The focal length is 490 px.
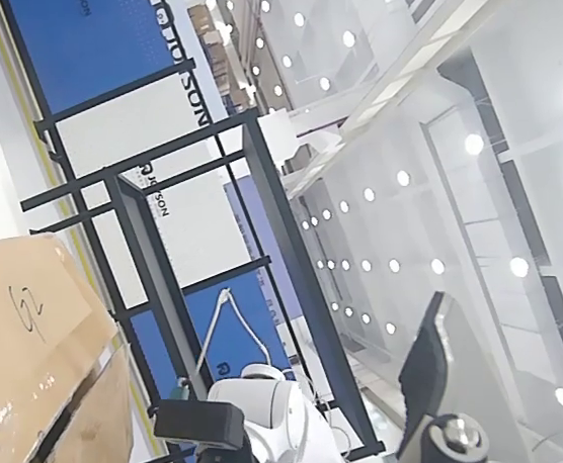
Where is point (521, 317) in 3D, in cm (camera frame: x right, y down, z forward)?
(242.5, 88.7, 526.9)

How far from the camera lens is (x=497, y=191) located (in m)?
5.240

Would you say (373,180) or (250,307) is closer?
(250,307)

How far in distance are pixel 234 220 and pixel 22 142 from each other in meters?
1.440

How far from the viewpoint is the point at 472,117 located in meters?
5.383

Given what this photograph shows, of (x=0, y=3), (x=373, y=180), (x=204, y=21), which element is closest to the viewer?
(x=0, y=3)

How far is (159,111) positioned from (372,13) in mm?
2884

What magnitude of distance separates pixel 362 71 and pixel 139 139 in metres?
3.319

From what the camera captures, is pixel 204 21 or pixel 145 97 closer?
pixel 145 97

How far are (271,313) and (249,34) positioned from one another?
12.106 ft

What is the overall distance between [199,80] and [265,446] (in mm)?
3304

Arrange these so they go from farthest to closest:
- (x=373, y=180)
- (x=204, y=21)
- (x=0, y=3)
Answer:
(x=373, y=180)
(x=204, y=21)
(x=0, y=3)

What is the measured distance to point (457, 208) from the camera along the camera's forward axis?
5.536 metres

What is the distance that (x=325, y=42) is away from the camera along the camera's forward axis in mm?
5824

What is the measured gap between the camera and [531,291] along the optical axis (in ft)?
16.705

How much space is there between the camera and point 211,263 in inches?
129.46

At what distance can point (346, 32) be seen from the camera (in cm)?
576.3

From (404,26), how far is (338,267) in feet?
9.403

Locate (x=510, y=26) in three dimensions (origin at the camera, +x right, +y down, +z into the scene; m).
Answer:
(2.169, -1.947, 5.153)

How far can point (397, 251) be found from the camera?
6.496m

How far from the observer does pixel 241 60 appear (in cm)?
566.2

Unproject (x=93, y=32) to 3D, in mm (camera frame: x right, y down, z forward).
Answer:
(-1280, -1376, 3275)
